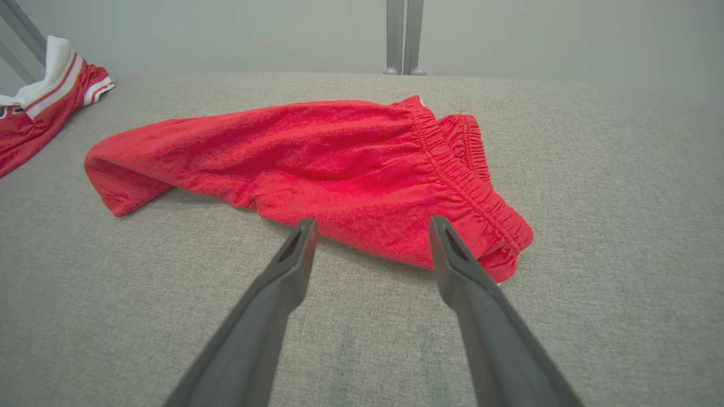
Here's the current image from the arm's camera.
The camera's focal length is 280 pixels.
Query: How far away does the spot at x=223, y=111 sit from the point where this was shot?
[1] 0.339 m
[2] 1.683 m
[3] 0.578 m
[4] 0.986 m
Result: [1]
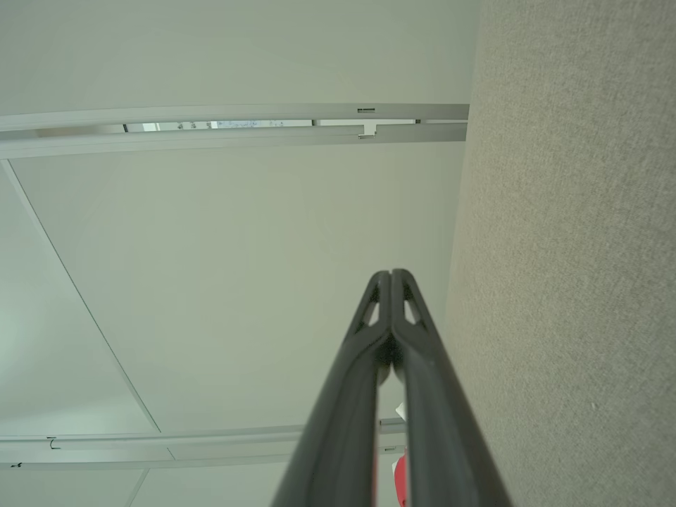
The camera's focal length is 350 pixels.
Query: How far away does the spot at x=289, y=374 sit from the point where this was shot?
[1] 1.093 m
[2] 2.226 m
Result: [1]
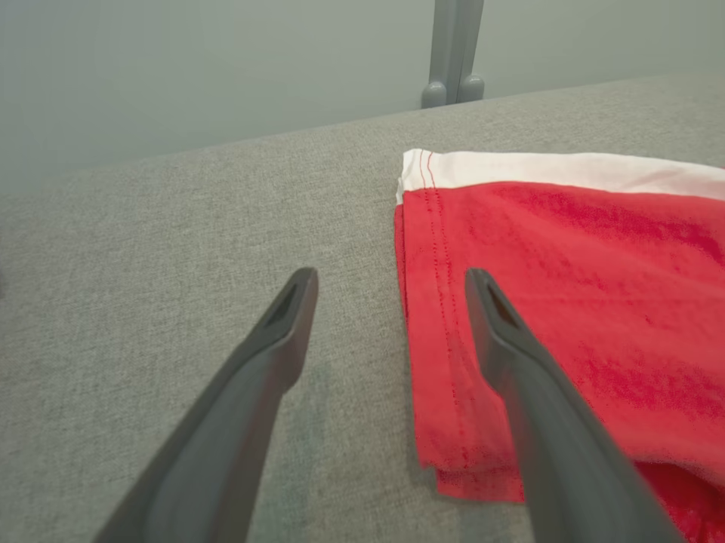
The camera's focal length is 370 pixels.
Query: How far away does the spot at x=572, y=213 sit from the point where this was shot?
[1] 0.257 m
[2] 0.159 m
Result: [2]
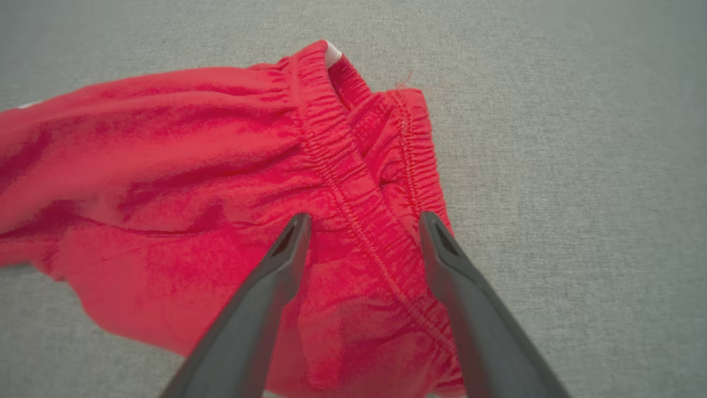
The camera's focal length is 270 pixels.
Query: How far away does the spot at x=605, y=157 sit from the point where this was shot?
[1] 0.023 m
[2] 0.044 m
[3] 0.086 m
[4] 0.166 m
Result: [4]
